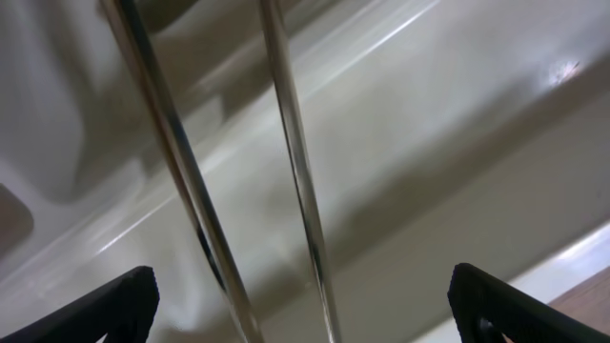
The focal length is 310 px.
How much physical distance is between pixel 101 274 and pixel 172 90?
9.0 centimetres

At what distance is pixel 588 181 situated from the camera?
0.353 feet

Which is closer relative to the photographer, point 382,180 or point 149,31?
point 149,31

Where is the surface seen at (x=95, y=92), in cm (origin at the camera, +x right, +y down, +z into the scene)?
(-8.1, -3.1, 11.8)

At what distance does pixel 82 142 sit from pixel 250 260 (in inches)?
3.34

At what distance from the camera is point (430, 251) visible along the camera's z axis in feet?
0.411

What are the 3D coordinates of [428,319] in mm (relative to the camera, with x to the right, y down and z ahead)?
(42, 50, 105)

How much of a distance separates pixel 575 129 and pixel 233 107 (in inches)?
5.54

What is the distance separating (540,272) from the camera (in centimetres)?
9.7

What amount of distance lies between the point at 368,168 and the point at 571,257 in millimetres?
74

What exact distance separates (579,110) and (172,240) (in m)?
0.184

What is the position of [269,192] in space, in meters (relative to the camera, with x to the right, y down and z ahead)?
(-0.016, 0.009, 0.134)

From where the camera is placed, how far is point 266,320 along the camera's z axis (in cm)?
14.8

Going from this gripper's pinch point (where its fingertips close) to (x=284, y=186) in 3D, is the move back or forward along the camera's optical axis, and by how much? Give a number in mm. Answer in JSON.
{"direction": "forward", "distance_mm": 39}

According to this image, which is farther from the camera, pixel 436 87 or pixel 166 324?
pixel 166 324

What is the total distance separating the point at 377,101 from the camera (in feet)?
0.417

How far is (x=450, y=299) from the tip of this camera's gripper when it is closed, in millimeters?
47

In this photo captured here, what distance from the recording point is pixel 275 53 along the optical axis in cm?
11.9

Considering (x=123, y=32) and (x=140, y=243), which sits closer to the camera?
(x=123, y=32)

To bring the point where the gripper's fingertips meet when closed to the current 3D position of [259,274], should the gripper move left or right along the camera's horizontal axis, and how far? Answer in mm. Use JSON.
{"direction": "left", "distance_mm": 21}

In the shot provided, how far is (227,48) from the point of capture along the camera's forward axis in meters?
0.117

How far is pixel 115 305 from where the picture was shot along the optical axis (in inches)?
2.97

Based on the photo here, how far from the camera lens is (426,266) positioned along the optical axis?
12.1 cm

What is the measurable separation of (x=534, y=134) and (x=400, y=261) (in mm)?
80

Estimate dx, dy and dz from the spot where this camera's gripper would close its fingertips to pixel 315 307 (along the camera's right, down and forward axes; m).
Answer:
(0.005, 0.027, 0.043)
